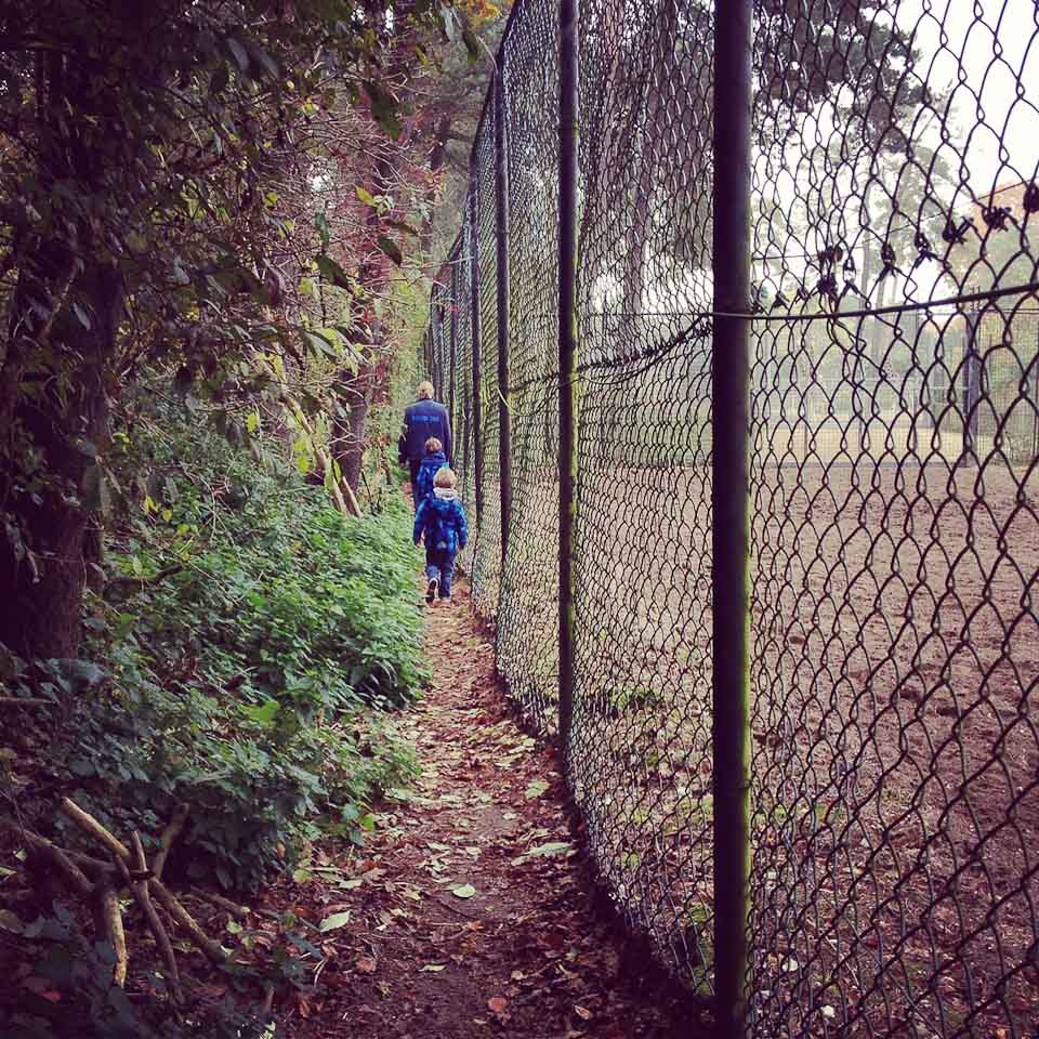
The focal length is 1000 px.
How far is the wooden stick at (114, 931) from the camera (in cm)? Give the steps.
Endpoints: (109, 887), (122, 987)
Actual size ≈ 28.9 cm
Size in the image = √((122 − 109)² + (987 − 887)²) = 101 px
Distance = focal length × actual size / size in the image = 1000 × 28.9 / 101 = 286.1 cm
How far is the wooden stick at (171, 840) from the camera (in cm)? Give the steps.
Endpoints: (184, 804), (153, 875)
Actual size ≈ 27.2 cm
Size in the image = √((184 − 153)² + (875 − 804)²) = 77 px
Distance = focal length × actual size / size in the image = 1000 × 27.2 / 77 = 353.2 cm
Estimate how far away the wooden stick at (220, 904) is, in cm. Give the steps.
Endpoints: (193, 890), (249, 916)
Actual size ≈ 21.2 cm
Size in the image = √((249 − 193)² + (916 − 890)²) = 62 px
Distance = focal length × actual size / size in the image = 1000 × 21.2 / 62 = 341.9 cm
